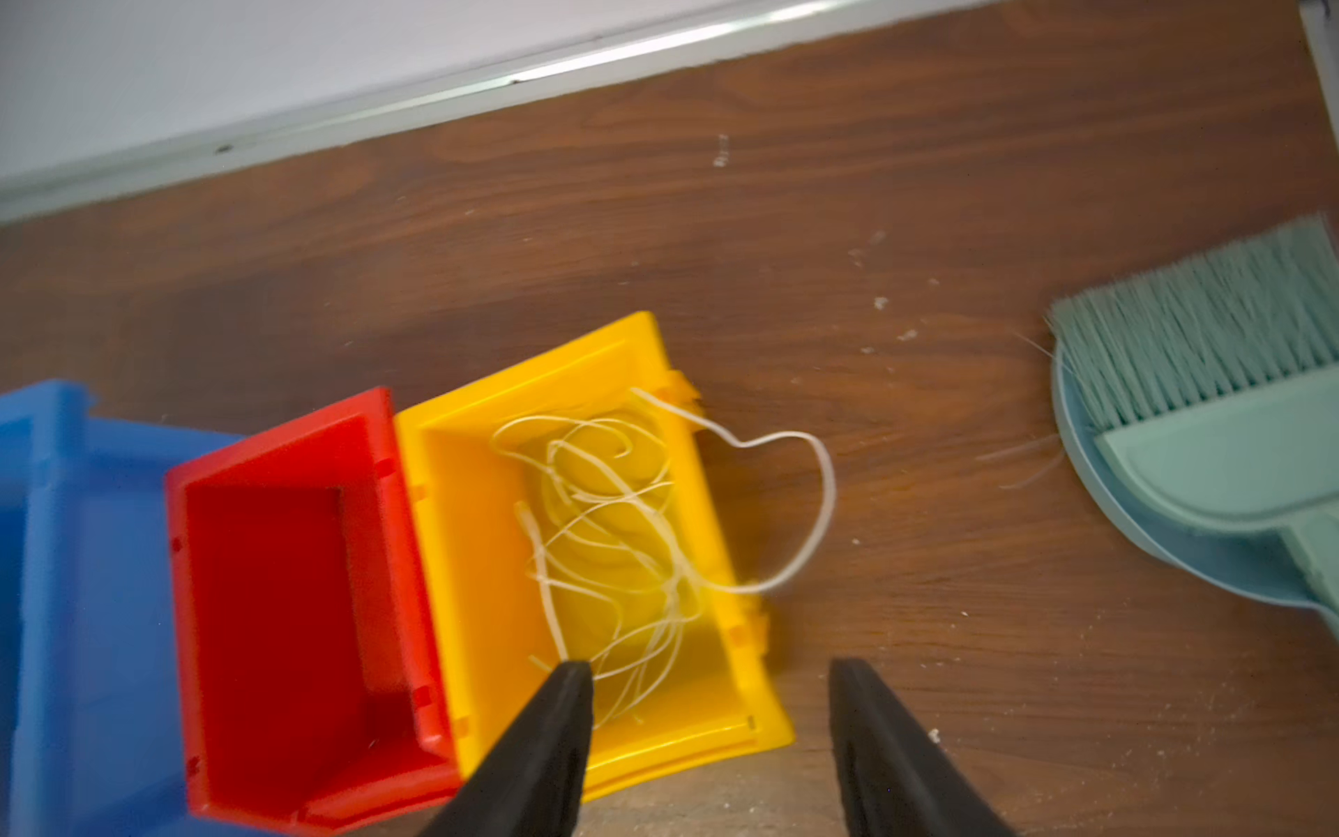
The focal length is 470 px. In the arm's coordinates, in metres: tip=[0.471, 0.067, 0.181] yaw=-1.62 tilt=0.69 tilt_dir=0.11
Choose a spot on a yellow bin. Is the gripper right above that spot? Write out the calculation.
Yellow bin: at (713, 716)
Spot straight below the gripper: (720, 619)
Offset right in the image: about -0.006 m
Offset up in the image: about -0.042 m
Image right, in the arm's axes = (cos(yaw), sin(yaw)) = (cos(-1.62), sin(-1.62)) = (-0.049, -0.999)
Image up, in the arm's axes = (-sin(yaw), cos(yaw)) = (0.999, -0.049)
Move = offset right * image right + offset up * image up = -0.006 * (-0.049, -0.999) + (-0.042) * (0.999, -0.049) = (-0.042, 0.008) m
Goal = tip + move = (0.471, 0.067) + (-0.042, 0.008) = (0.429, 0.075) m
Distance to move = sqrt((-0.042)^2 + 0.008^2) = 0.043 m
Lined up (within 0.02 m)? 0.043 >= 0.02, so no
